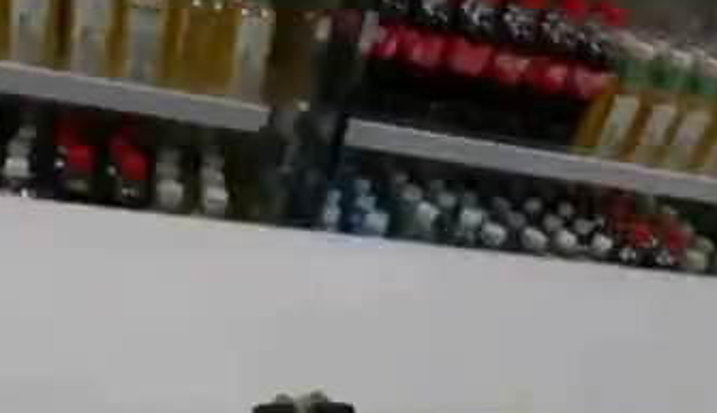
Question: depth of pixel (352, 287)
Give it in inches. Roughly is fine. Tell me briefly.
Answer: Looking through the camera, pixel (352, 287) is about 19 in away.

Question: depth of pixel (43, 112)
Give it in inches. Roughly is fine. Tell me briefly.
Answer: Looking through the camera, pixel (43, 112) is about 43 in away.

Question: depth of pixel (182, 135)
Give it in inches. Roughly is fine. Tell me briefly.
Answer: Looking through the camera, pixel (182, 135) is about 46 in away.

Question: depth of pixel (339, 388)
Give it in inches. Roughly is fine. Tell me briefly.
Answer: Looking through the camera, pixel (339, 388) is about 15 in away.

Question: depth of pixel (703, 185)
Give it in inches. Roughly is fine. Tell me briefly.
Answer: Looking through the camera, pixel (703, 185) is about 51 in away.

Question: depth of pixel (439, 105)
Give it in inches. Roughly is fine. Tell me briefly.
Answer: Looking through the camera, pixel (439, 105) is about 44 in away.

